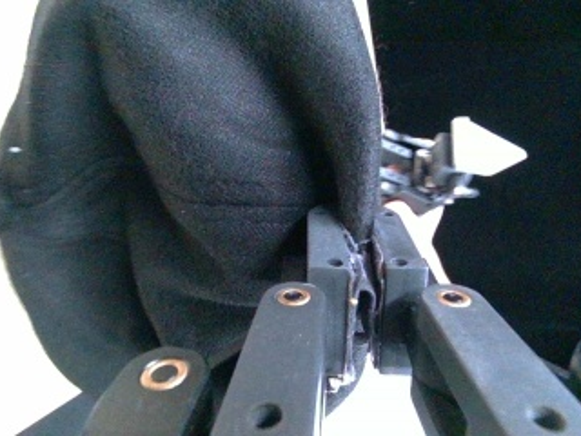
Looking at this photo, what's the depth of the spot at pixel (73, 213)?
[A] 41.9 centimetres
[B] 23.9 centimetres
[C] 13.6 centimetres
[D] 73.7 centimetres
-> [C]
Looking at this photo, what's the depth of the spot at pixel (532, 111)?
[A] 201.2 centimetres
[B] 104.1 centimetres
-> [B]
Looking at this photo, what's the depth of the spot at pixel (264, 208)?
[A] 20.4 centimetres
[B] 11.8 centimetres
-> [B]
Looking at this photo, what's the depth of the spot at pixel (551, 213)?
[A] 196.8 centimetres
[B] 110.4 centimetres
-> [B]
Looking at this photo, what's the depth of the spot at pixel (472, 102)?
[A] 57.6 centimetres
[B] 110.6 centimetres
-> [B]
